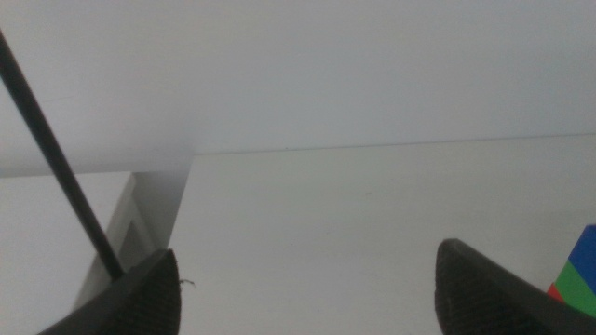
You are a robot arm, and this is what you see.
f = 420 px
Operator: Should the end effector go left or right so it's aligned with the black rod?
Robot: Aligning the TCP with the black rod requires a shift to the left.
Operator: Along the approach direction, how far is the black rod past the fingertips?
Robot: Ignoring sideways offset, the black rod is ahead of the fingertips along the tool axis by 29.9cm.
